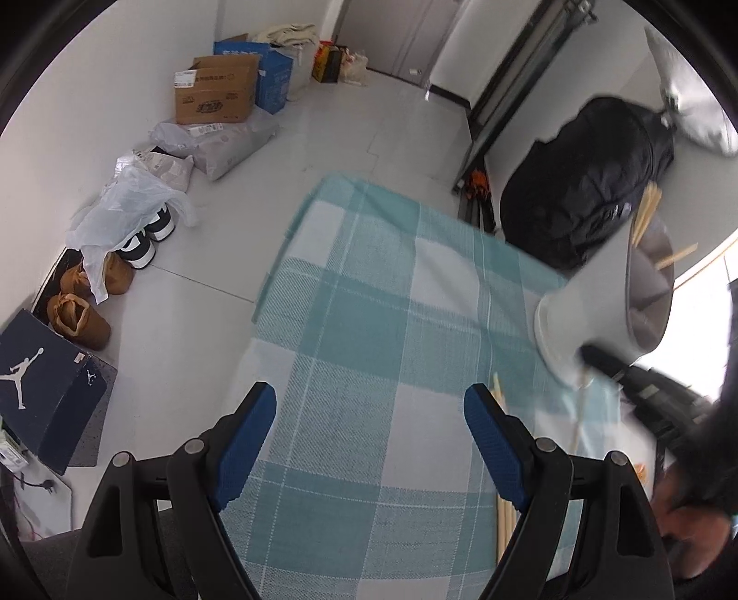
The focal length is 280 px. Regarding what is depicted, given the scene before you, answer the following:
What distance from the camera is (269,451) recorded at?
0.498 feet

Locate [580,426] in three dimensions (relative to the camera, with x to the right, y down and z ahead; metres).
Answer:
(0.232, 0.121, 0.230)

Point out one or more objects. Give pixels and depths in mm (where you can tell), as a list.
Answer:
- dark shoebox [42,383]
- holder [595,305]: 187 mm
- black backpack [586,194]: 354 mm
- cloth [369,323]: 213 mm
- cardboard box [215,95]: 603 mm

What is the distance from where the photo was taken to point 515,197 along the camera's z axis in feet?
1.811

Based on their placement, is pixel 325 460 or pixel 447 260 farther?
pixel 447 260

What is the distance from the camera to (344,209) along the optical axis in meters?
0.256

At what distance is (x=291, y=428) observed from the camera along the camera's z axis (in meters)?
0.163

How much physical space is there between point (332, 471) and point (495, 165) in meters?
1.352

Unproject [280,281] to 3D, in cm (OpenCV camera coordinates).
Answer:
(-6.6, -2.5, 20.4)

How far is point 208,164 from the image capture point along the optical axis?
679mm

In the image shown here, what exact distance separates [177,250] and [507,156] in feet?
4.195

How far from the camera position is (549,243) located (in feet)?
1.530

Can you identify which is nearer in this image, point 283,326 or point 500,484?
point 500,484

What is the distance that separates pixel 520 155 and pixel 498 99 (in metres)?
0.915

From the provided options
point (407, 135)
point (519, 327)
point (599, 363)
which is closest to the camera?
point (599, 363)

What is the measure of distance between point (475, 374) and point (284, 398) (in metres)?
0.152

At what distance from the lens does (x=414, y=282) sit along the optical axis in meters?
0.243

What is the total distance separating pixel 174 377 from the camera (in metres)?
0.510
